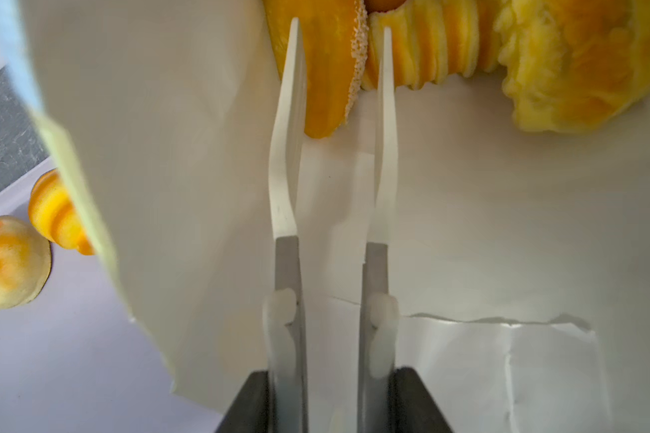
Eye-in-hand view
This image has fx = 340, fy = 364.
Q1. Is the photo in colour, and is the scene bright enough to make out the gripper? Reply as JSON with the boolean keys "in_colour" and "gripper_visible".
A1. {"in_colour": true, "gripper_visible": true}

Q2. how far left-right is the long ridged loaf seen at (x=437, y=40) relative to the hand
Measure in centimetres. Use a full sentence.
A2. The left-right offset of the long ridged loaf seen at (x=437, y=40) with respect to the end effector is 6.9 cm to the right.

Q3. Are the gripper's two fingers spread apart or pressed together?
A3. The two fingers are spread apart, with a gap between them.

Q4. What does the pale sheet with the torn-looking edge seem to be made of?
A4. It seems to be made of paper or thin card.

Q5. How far ahead of the fingertips, in the direction they point, is the long ridged loaf seen at (x=437, y=40) (centimetres)? Use a full sentence.
A5. The gripper's remaining advance to be level with the long ridged loaf seen at (x=437, y=40) is 15.6 cm.

